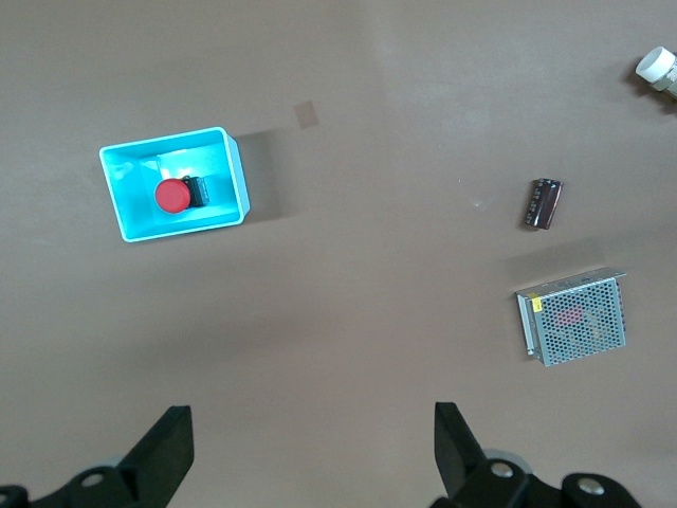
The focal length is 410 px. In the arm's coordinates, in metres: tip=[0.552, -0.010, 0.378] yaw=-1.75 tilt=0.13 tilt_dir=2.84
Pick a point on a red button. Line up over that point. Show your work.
Red button: at (172, 195)
Where the gripper would land: (338, 241)
Offset right in the picture ≈ -0.179 m
Offset up in the picture ≈ 0.069 m
Picture right, in the arm's axes = (cos(yaw), sin(yaw)) = (cos(-1.75), sin(-1.75)) = (-0.178, -0.984)
Picture up, in the arm's axes = (-sin(yaw), cos(yaw)) = (0.984, -0.178)
Move = offset right * picture right + offset up * picture up = -0.179 * (-0.178, -0.984) + 0.069 * (0.984, -0.178) = (0.100, 0.164) m
New position = tip + move = (0.552, -0.010) + (0.100, 0.164) = (0.652, 0.154) m
Length of the move = sqrt(0.100^2 + 0.164^2) = 0.192 m
Lined up before the move (within 0.02 m)? 0.192 >= 0.02, so no
